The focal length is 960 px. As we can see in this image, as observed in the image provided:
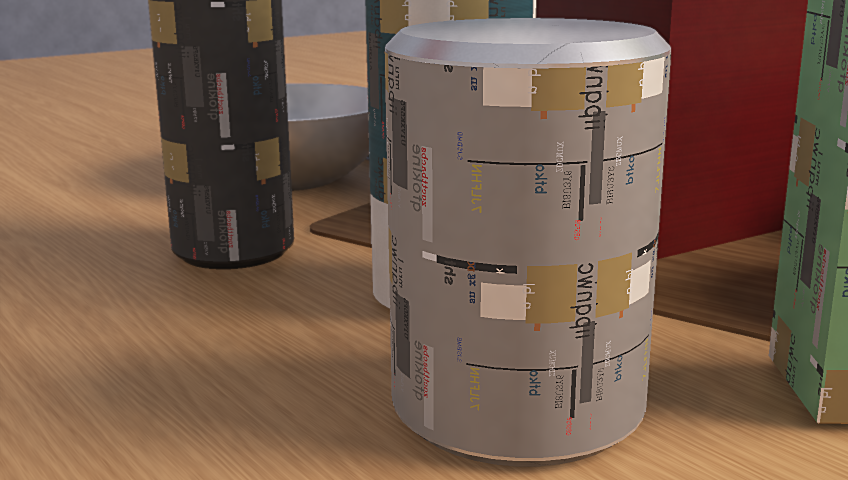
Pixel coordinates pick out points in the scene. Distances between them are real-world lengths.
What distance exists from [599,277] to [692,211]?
0.187 metres

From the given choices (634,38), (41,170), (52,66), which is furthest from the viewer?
(52,66)

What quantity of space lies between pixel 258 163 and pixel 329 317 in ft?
0.256

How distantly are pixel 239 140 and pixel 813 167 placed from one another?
216 mm

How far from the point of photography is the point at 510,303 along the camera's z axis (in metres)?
0.236

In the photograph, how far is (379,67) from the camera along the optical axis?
0.331 meters

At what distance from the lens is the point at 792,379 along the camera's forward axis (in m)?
0.289

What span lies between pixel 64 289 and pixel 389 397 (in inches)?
6.41

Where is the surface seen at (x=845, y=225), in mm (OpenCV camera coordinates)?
(110, -4, 252)

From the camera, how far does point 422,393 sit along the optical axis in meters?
0.257

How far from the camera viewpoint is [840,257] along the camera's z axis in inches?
10.03

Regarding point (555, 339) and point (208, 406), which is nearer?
point (555, 339)

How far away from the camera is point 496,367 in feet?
0.795

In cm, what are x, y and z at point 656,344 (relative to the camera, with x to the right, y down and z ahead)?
(7.9, 3.6, 32.8)

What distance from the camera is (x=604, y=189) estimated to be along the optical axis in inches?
9.08

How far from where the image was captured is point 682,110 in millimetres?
390

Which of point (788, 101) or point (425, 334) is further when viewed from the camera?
point (788, 101)
